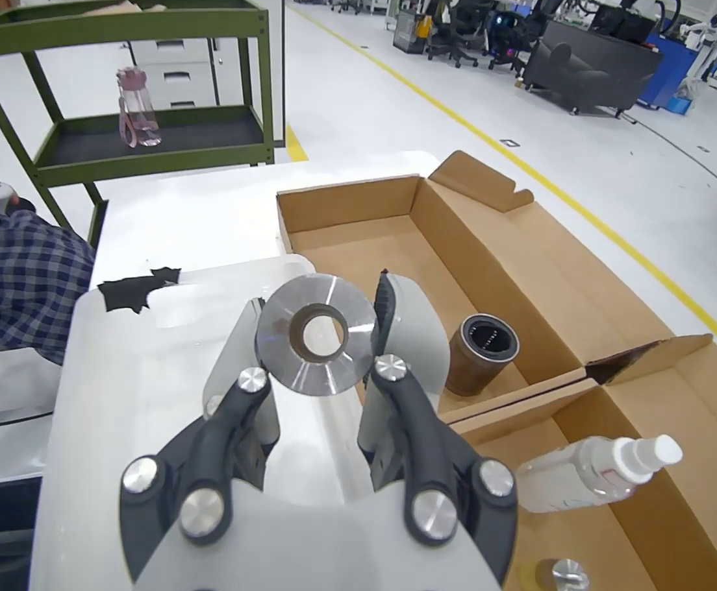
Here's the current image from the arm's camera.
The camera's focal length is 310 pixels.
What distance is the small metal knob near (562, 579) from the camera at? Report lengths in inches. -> Around 7.6 inches.
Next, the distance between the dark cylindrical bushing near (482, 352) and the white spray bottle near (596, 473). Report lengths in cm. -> Best guess: 11.1 centimetres.
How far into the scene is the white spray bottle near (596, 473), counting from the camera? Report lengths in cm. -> Its depth is about 18.8 centimetres.
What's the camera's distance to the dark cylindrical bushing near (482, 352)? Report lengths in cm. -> 27.3 centimetres or so.
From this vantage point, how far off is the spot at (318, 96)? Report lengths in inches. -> I'd estimate 99.3 inches.
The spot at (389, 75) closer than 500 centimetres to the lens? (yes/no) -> yes
